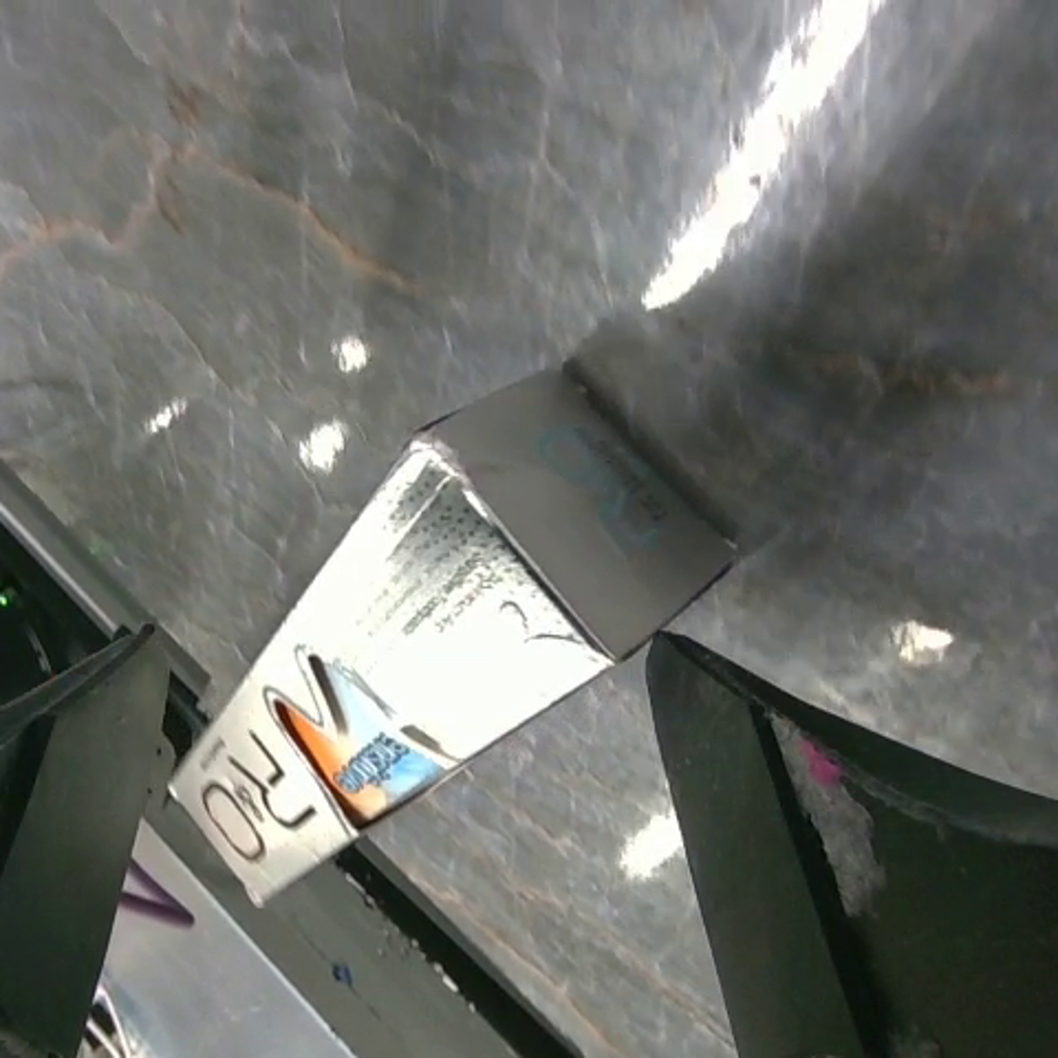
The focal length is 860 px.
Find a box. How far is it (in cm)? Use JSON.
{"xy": [521, 549], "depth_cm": 13.0}
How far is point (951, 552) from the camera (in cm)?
13.0
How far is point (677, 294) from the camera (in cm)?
13.9
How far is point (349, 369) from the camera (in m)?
0.195
